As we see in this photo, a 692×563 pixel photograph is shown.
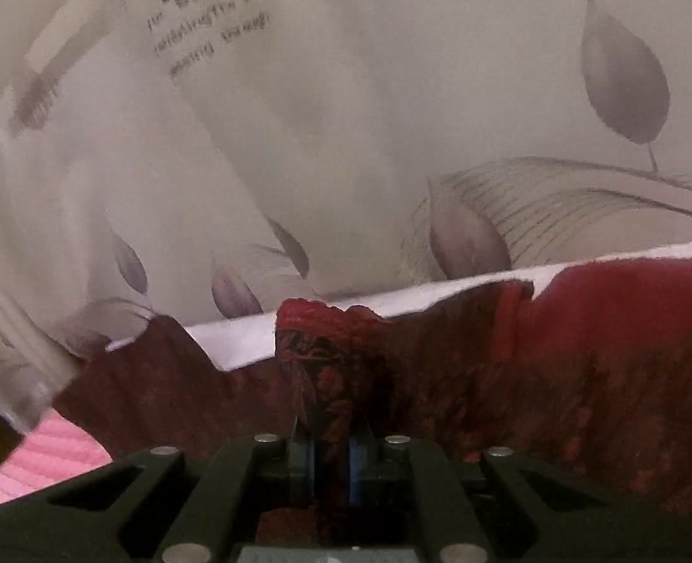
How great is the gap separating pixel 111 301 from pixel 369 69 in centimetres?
44.6

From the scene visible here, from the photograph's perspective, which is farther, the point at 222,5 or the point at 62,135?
the point at 62,135

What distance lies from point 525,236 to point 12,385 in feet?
3.25

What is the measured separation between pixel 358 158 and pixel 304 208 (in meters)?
0.06

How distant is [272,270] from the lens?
1.365ft

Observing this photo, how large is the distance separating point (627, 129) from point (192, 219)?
0.37 meters

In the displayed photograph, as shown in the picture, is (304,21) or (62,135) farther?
(62,135)

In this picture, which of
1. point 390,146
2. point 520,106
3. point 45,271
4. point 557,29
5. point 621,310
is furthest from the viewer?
point 45,271

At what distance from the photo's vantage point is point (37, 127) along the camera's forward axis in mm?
430

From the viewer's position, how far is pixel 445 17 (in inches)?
9.90

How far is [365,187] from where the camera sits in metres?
0.34

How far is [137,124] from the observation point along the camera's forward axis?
1.262 ft

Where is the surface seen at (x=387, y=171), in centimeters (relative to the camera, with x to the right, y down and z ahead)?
(2.9, -7.7, 32.4)

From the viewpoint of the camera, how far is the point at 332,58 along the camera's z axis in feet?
0.95

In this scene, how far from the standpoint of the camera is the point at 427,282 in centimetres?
36.2

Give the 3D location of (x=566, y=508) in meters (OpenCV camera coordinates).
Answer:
(0.039, 0.039, 0.069)

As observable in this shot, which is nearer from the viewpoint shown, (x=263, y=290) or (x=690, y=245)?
(x=690, y=245)

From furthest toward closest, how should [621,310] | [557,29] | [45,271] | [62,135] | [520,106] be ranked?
[45,271] → [62,135] → [520,106] → [557,29] → [621,310]

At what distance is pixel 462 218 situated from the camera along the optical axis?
0.33m

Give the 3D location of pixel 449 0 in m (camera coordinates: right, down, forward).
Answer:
(0.063, -0.171, 0.244)

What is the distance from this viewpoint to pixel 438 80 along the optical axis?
0.913ft

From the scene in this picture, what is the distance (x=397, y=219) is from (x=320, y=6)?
0.530 feet
